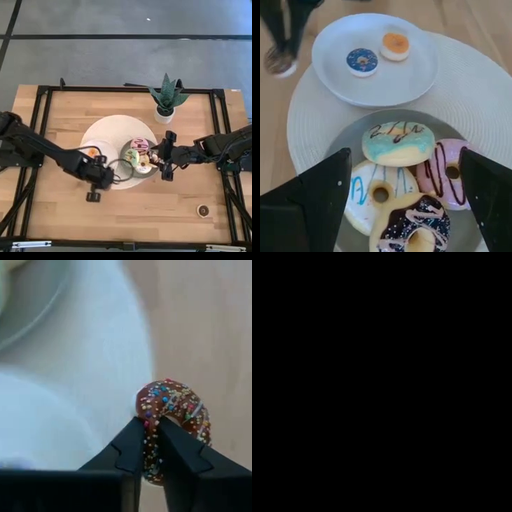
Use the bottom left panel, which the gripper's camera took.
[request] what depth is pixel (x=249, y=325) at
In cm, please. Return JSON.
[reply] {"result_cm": 18.0}
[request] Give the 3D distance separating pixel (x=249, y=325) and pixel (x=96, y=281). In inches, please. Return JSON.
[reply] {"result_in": 5.0}
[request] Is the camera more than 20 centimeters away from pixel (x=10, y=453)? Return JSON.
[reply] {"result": false}
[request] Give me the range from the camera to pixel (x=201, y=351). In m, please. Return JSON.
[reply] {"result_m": 0.177}
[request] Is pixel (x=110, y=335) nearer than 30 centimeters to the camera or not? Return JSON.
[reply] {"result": true}
